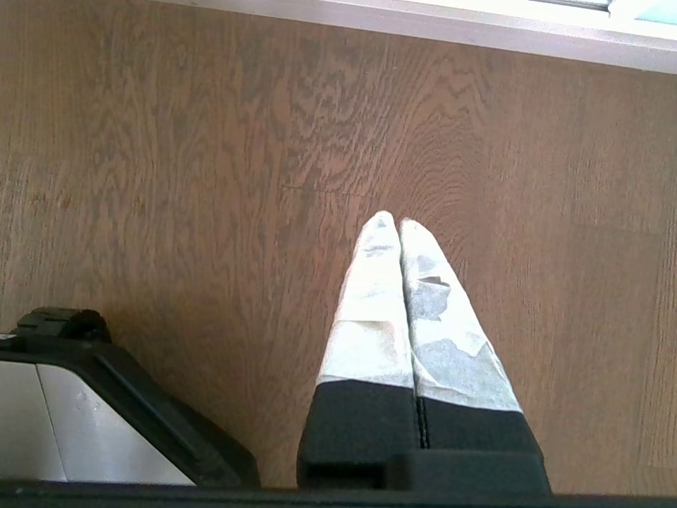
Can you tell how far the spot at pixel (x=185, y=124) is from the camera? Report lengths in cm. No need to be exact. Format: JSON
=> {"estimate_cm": 61}
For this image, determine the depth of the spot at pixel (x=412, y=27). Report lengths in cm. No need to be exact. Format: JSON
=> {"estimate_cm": 59}
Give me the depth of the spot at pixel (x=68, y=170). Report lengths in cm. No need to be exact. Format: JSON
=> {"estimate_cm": 61}
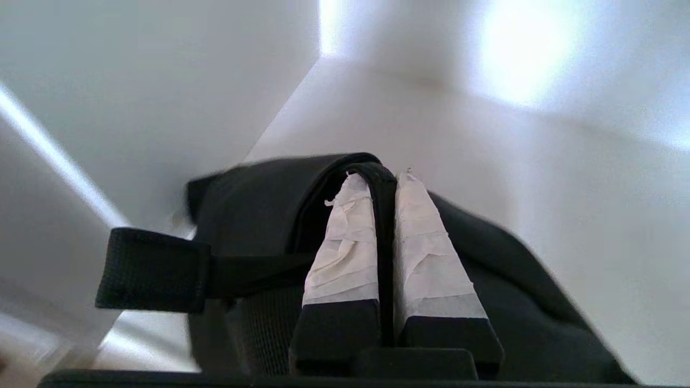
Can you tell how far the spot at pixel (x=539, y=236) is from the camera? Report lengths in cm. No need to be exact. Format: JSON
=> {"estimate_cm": 46}
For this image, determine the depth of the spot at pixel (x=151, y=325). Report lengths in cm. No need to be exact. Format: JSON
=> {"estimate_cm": 39}
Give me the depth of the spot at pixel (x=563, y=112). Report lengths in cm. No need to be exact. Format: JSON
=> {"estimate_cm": 60}
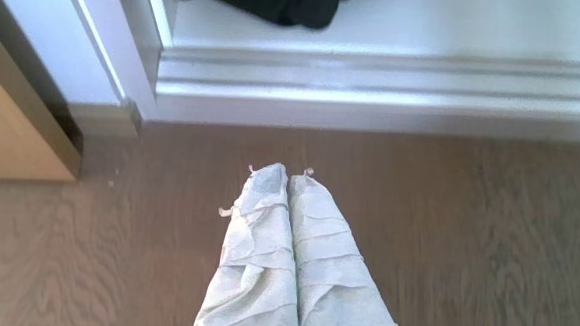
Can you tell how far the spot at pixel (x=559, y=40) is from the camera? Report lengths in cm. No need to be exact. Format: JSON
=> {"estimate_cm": 86}
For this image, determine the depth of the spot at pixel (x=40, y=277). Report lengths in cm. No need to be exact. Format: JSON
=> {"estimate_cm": 71}
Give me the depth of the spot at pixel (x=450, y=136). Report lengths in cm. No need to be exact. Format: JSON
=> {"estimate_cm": 86}
